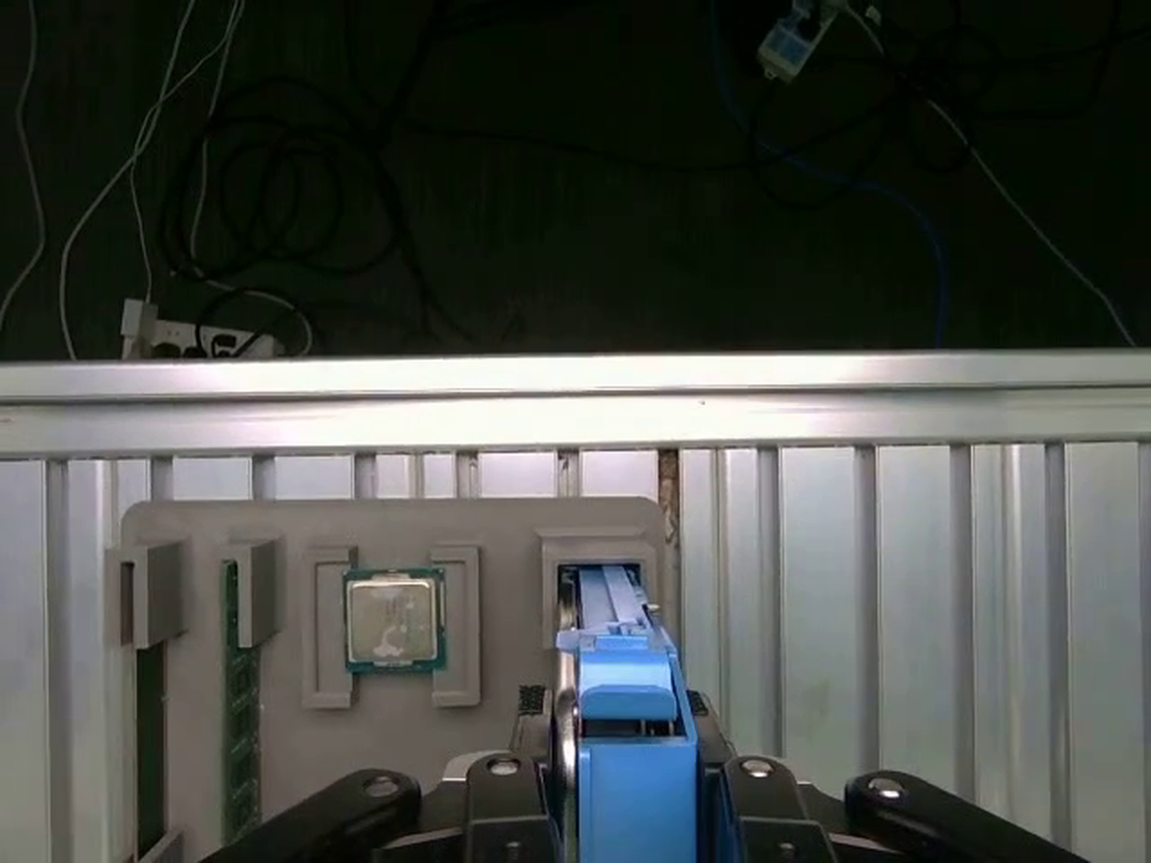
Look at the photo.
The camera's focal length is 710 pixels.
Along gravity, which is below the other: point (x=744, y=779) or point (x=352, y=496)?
point (x=352, y=496)
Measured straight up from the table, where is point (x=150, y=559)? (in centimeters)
2.8 cm
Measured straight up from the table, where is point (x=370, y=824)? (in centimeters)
18.5 cm
